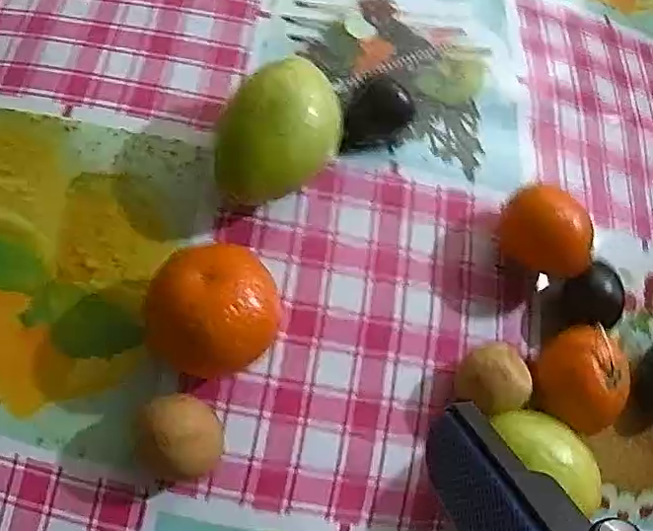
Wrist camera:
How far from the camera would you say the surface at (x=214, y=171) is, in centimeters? Roughly 18.9 cm from the viewpoint.
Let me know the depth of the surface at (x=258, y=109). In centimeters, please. 18.3 cm from the camera.
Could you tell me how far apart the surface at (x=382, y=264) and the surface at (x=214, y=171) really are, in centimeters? roughly 6.7 cm
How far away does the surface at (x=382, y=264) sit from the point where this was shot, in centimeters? 21.4 cm or so.
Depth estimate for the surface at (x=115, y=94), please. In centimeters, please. I'd say 21.0 cm.
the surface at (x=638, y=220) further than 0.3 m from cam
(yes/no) No.
